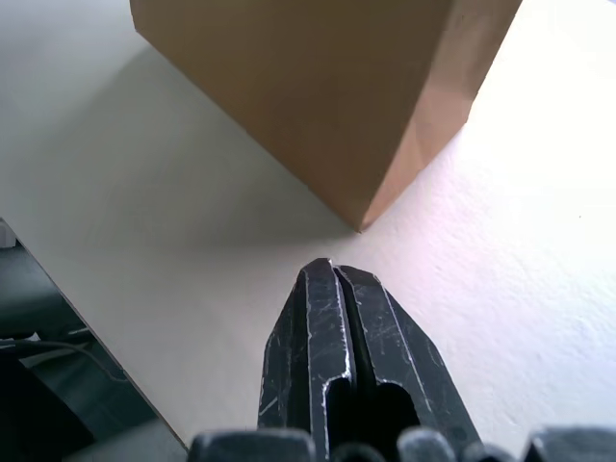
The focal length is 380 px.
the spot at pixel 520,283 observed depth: 155 mm
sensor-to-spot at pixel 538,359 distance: 141 mm
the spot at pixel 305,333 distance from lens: 65 mm
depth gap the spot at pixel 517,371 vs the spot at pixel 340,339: 76 mm
